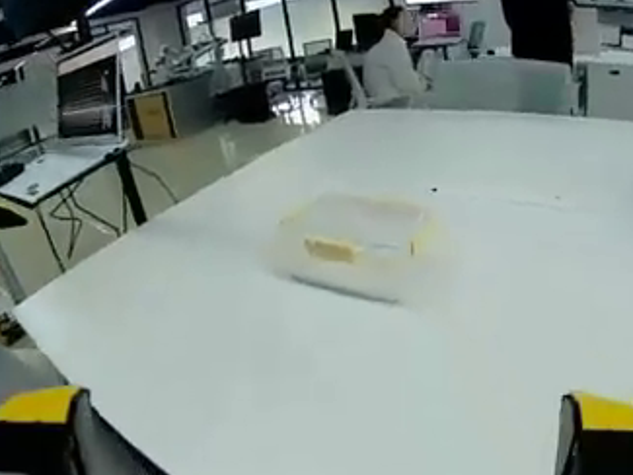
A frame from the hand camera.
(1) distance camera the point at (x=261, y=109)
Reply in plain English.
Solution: Along the camera's viewing axis, the point at (x=261, y=109) is 4.94 m out.
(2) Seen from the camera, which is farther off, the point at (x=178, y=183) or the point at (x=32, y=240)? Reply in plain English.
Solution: From the camera's viewpoint, the farther of the point at (x=178, y=183) and the point at (x=32, y=240) is the point at (x=178, y=183).
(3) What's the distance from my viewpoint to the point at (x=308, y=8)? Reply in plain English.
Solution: In camera coordinates, the point at (x=308, y=8) has a depth of 5.27 m.
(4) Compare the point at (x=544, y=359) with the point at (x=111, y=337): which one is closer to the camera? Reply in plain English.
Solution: Of the point at (x=544, y=359) and the point at (x=111, y=337), the shallower in depth is the point at (x=544, y=359).
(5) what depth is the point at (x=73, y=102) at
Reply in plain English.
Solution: Looking through the camera, the point at (x=73, y=102) is about 0.87 m away.
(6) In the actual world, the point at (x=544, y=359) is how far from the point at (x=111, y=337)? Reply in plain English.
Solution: Measured in 3D, the distance from the point at (x=544, y=359) to the point at (x=111, y=337) is 0.49 m.
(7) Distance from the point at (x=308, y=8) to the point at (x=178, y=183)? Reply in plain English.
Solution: The vector from the point at (x=178, y=183) to the point at (x=308, y=8) has a length of 3.60 m.
